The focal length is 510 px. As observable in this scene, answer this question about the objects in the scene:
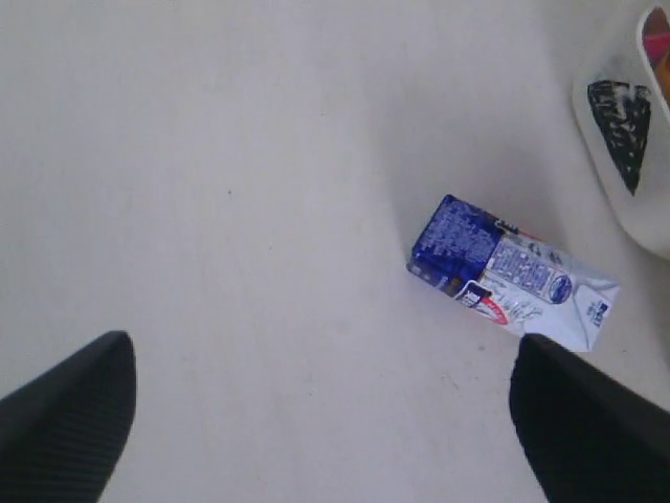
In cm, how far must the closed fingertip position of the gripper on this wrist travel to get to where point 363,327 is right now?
19.6

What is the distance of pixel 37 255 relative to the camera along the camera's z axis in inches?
13.17

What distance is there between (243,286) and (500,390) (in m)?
0.165

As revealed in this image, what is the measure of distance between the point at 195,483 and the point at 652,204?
29.6cm

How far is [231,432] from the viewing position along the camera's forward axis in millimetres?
301

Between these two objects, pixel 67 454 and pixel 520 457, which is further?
pixel 520 457

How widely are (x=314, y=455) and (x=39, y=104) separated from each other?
29.9 cm

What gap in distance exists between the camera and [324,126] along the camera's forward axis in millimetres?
352

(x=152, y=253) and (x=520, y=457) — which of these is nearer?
(x=520, y=457)

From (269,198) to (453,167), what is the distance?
123 mm

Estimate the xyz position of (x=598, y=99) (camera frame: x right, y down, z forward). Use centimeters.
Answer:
(15.7, -7.7, 30.9)

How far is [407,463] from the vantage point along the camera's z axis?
290mm

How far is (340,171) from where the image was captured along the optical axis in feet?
1.122

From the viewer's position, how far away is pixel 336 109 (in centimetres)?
35.5

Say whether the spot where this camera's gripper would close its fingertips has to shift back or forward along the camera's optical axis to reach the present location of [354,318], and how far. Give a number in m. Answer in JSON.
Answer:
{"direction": "forward", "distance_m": 0.195}

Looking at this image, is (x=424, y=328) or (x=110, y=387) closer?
(x=110, y=387)

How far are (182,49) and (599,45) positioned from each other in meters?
0.272

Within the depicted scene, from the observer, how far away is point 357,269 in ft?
1.059

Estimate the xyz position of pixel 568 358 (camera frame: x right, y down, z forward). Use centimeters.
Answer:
(4.6, 2.6, 10.3)

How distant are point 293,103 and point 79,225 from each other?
16.3 cm

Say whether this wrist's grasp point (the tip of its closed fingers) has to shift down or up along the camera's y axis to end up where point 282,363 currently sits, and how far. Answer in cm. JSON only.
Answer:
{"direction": "down", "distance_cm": 4.8}

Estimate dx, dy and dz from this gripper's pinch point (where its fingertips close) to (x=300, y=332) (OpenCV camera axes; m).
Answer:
(-0.019, 0.031, 0.194)

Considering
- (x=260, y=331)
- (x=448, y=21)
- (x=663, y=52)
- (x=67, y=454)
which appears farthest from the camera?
(x=448, y=21)

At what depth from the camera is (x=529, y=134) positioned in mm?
345

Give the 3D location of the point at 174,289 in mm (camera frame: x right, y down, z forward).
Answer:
(-100, 38, 325)

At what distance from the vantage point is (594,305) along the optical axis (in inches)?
10.63

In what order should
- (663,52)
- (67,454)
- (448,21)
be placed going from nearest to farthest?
1. (67,454)
2. (663,52)
3. (448,21)
